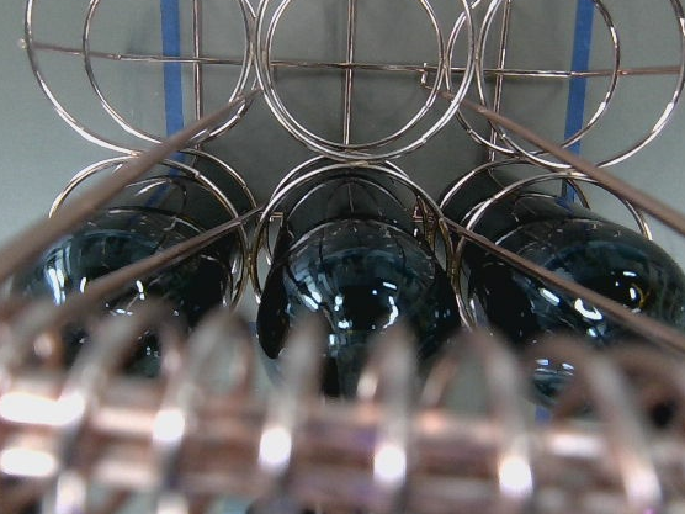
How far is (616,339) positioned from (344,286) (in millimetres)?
87

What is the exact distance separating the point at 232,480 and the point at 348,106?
26.5 cm

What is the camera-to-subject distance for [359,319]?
7.00 inches

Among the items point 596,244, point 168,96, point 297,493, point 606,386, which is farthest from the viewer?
point 168,96

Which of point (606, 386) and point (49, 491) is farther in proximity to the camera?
point (606, 386)

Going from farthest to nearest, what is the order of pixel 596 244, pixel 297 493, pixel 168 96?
pixel 168 96 > pixel 596 244 > pixel 297 493

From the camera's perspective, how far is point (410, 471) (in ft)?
0.33

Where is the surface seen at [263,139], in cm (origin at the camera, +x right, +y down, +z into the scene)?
(-4.7, -7.0, 33.6)

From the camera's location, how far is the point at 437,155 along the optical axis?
0.34 m

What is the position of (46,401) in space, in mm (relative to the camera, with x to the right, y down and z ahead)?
(-57, 28, 110)

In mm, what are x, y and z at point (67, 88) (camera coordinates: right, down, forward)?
(-160, -98, 325)

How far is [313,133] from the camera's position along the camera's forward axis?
0.34 metres

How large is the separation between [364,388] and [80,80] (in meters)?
0.27

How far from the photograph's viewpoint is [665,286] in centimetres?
18.4

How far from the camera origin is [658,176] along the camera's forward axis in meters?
0.35

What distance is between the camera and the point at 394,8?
320 millimetres

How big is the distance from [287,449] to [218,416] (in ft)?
0.04

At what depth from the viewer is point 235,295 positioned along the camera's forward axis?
0.745 ft

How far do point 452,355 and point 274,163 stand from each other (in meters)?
0.19

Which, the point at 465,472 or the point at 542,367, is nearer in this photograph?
the point at 465,472

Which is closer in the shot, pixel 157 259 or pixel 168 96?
pixel 157 259

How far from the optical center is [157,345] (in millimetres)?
182
